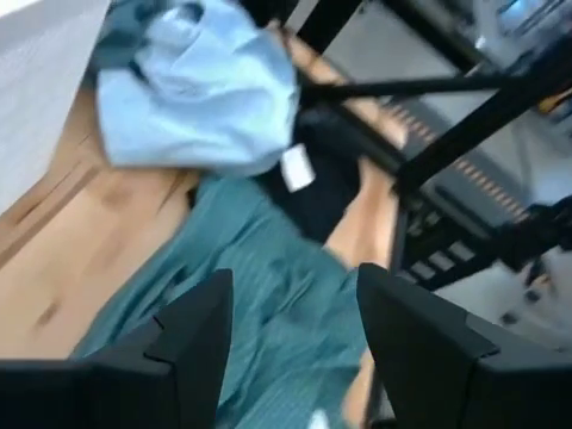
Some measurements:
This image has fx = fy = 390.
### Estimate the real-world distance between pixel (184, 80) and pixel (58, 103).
~15.8 cm

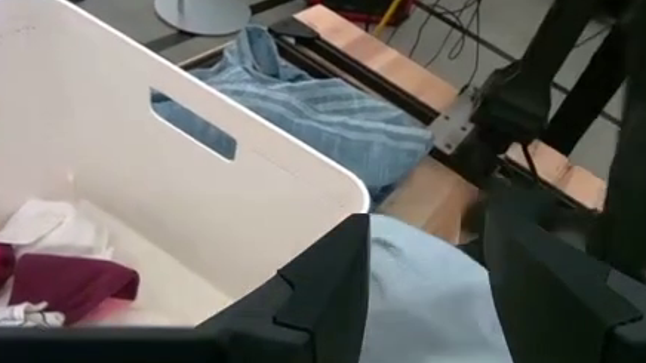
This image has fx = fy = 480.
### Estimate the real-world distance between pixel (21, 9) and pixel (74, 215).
~18.2 cm

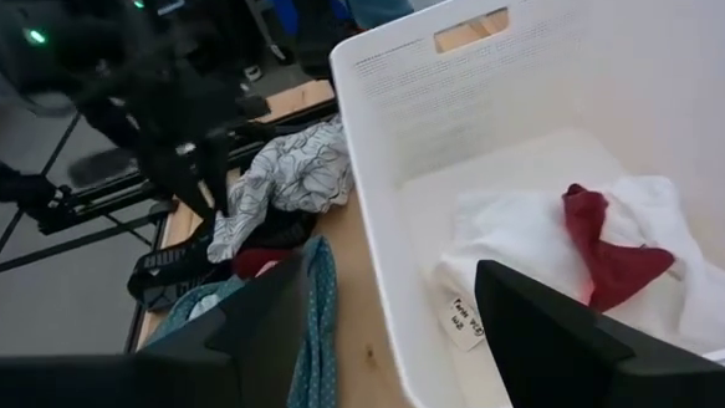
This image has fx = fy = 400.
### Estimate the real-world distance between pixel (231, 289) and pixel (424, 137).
~29.8 cm

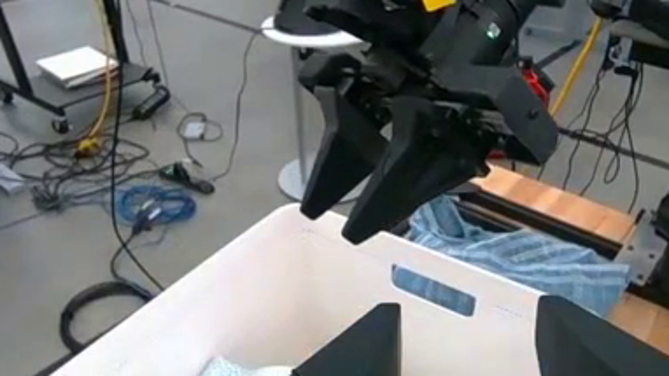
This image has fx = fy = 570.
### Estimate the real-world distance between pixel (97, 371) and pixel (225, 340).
~11.4 cm

